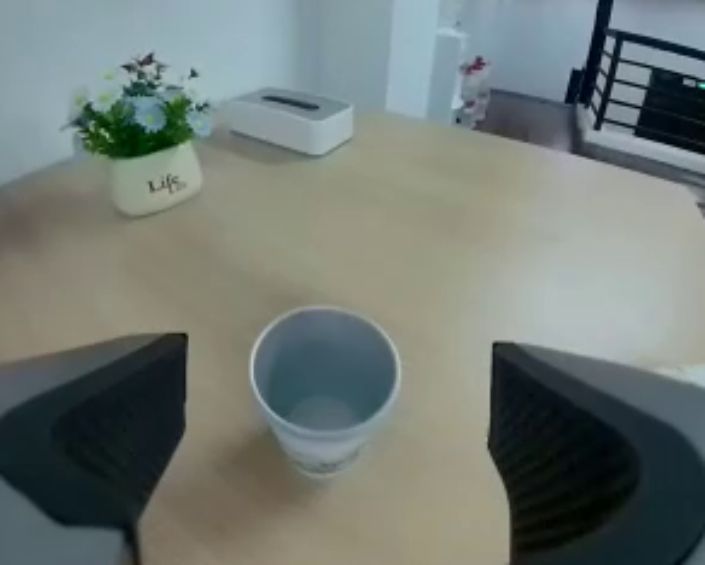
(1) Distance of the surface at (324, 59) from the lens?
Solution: Looking through the camera, the surface at (324, 59) is about 104.2 cm away.
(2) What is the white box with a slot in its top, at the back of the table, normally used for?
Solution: It is normally used for holding and dispensing tissues.
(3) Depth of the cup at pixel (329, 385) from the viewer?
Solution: The distance from the camera to the cup at pixel (329, 385) is 25.9 cm.
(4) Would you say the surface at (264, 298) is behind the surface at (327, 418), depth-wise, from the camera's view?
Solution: Yes.
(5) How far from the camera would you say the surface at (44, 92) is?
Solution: Seen from the camera, the surface at (44, 92) lies at a depth of 43.7 cm.
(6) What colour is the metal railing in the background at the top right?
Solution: Black
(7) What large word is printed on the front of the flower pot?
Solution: Life
